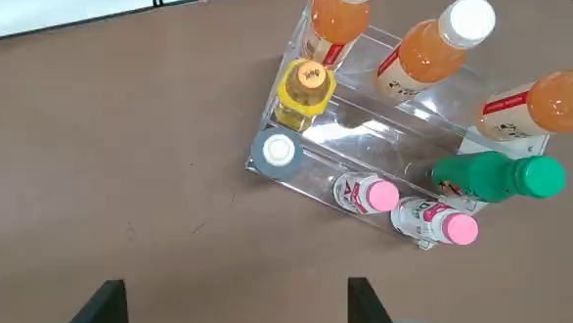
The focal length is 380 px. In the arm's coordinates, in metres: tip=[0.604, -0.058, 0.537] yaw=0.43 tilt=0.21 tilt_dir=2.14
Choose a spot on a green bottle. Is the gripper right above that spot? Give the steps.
Green bottle: at (485, 176)
Where the gripper would land: (267, 205)
Offset right in the image ≈ 0.271 m
Offset up in the image ≈ 0.046 m
Image right, in the arm's axes = (cos(yaw), sin(yaw)) = (cos(0.43), sin(0.43)) = (0.909, 0.417)
Image up, in the arm's axes = (-sin(yaw), cos(yaw)) = (-0.417, 0.909)
Move = offset right × image right + offset up × image up = 0.271 × (0.909, 0.417) + 0.046 × (-0.417, 0.909) = (0.227, 0.155) m
Target = tip + move = (0.604, -0.058) + (0.227, 0.155) = (0.831, 0.097) m
Length of the move = √(0.227² + 0.155²) = 0.275 m
Lined up (within 0.02 m)? 0.275 ≥ 0.02, so no
